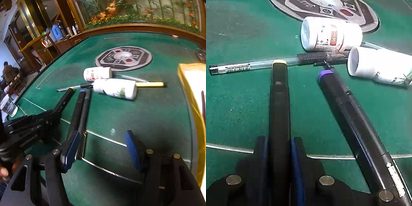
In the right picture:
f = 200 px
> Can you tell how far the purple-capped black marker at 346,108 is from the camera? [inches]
Maybe 5.8 inches.
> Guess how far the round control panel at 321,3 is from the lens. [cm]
Close to 28.4 centimetres.
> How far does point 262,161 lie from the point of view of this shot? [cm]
9.2 centimetres.
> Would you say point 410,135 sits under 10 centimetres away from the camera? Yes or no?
No.
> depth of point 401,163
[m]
Looks like 0.146 metres.
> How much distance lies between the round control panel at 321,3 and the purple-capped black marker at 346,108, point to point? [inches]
It's about 8.4 inches.
